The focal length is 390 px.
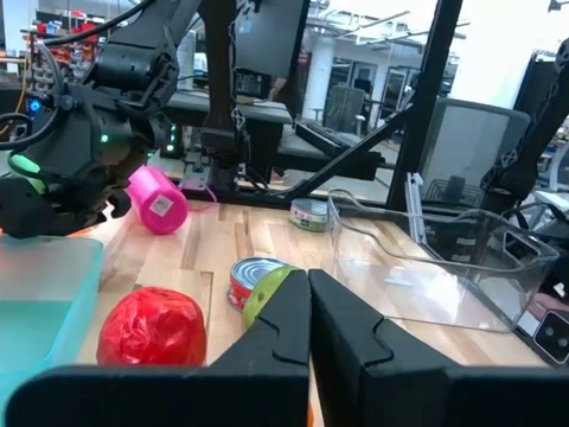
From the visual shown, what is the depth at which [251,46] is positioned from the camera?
3.833 ft

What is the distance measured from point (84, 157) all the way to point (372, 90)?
177.43 inches

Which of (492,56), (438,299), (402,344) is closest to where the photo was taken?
(402,344)

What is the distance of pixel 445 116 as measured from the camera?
2047mm

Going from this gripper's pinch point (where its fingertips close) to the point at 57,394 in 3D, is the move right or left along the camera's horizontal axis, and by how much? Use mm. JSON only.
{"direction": "left", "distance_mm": 28}

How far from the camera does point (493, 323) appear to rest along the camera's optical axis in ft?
1.51

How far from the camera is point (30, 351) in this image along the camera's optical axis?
30.9cm

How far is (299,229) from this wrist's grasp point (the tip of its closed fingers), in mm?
573

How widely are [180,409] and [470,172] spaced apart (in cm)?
231.0

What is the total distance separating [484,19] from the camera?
397.4cm

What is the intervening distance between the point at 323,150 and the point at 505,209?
53.7cm

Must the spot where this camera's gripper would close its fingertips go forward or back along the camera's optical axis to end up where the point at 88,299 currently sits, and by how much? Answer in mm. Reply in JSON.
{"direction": "forward", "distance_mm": 213}

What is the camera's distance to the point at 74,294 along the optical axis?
38.6 cm

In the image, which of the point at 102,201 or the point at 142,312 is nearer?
the point at 142,312

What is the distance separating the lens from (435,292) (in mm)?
441

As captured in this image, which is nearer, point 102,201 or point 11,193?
point 11,193

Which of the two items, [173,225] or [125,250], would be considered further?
[173,225]

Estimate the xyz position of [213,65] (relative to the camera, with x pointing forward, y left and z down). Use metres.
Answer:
(0.622, 0.115, -0.240)

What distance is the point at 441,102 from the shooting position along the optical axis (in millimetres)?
2040

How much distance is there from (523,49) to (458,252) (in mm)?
4277

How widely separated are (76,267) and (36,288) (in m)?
0.05

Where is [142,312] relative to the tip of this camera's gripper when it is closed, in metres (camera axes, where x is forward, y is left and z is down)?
(0.166, 0.110, 0.052)

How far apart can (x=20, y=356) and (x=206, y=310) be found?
0.558 ft

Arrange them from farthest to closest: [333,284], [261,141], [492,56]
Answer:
[492,56] > [261,141] > [333,284]

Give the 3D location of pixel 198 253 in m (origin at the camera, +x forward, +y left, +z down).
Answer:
(0.532, 0.120, 0.055)

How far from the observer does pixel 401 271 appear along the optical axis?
433 mm

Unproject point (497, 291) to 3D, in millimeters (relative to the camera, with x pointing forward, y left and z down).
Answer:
(438, -241, 88)
